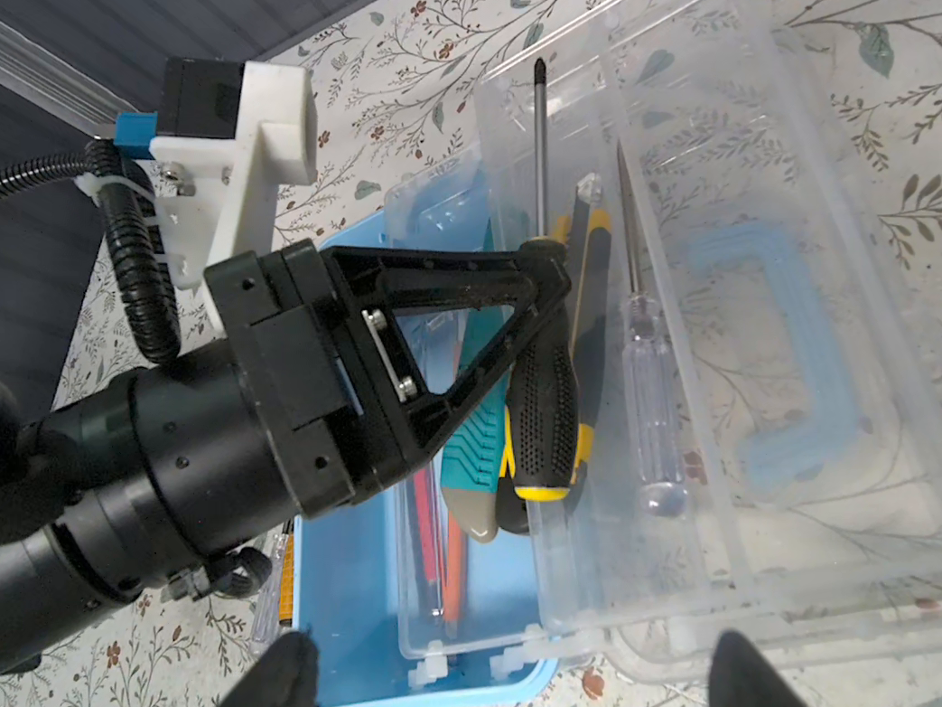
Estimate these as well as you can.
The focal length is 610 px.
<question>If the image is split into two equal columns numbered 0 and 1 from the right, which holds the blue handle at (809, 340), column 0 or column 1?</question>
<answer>column 0</answer>
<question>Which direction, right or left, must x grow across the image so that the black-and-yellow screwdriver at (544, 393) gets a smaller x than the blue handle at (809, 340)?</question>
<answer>right</answer>
